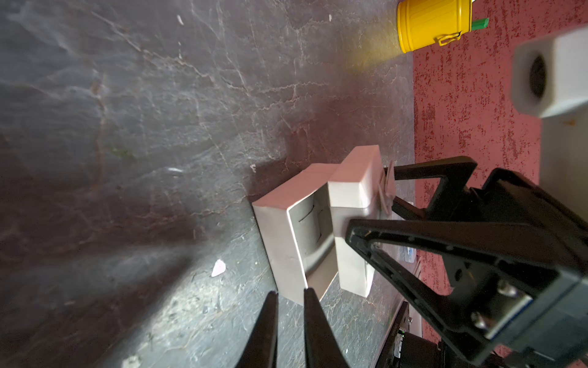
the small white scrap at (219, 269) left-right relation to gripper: left
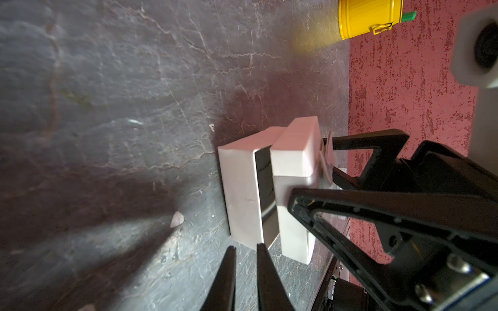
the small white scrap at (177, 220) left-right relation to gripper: left
